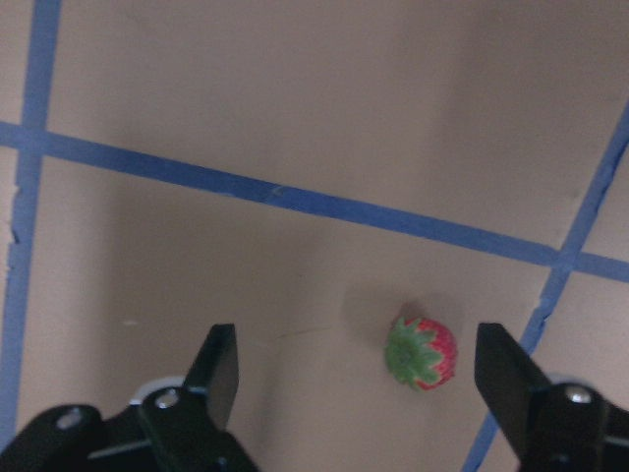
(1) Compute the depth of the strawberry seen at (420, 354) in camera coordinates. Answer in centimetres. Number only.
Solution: 19.3
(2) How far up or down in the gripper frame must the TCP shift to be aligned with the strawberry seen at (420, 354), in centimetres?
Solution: 1.9 down
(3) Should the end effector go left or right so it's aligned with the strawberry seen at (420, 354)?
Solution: right
